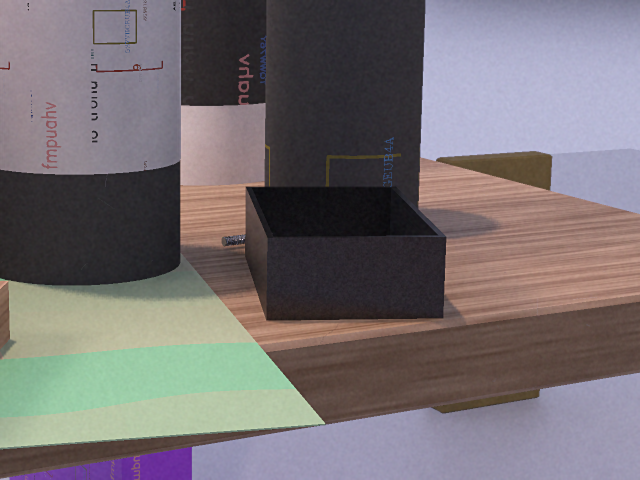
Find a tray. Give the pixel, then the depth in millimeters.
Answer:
(343, 262), 474 millimeters

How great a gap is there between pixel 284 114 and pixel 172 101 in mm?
86

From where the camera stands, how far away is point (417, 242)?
18.71 inches

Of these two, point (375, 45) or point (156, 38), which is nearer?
point (156, 38)

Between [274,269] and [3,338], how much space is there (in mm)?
90

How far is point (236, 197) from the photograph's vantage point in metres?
0.69

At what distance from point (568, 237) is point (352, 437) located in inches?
87.25

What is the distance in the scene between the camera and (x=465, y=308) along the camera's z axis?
1.626ft

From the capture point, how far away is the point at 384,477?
2.60m

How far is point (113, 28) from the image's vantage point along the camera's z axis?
0.50m

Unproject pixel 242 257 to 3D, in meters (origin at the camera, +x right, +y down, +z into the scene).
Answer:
(-0.030, 0.007, 0.566)

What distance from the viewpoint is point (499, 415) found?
2946 mm

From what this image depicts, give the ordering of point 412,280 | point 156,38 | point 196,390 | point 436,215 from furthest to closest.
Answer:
point 436,215 → point 156,38 → point 412,280 → point 196,390

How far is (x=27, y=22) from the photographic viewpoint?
0.50 m

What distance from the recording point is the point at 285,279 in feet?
1.55

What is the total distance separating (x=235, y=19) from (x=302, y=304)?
0.27 meters

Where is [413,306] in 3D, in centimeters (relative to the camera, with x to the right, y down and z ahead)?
(3.1, 2.2, 48.0)

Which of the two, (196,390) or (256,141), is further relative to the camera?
(256,141)
